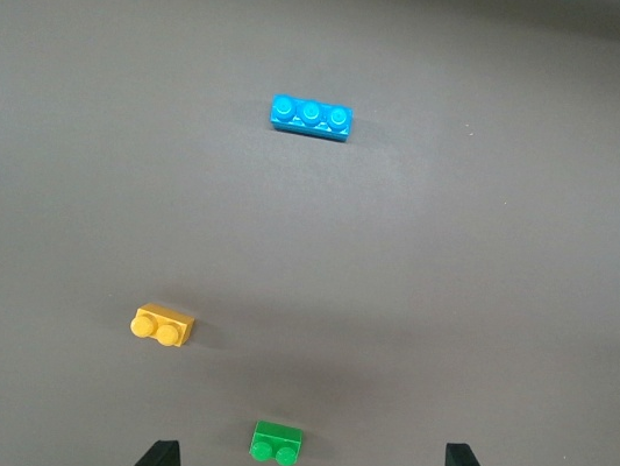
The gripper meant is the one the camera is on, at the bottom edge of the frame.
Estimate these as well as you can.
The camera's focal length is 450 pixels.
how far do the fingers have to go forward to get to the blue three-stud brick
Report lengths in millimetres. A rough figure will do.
378 millimeters

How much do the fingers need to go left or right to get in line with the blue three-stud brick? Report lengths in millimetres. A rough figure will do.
left by 26 millimeters

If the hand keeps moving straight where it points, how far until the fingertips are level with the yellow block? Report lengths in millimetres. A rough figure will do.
387 millimeters

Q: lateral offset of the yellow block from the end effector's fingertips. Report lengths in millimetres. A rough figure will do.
left by 218 millimeters

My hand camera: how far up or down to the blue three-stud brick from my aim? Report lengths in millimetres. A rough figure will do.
up by 221 millimeters

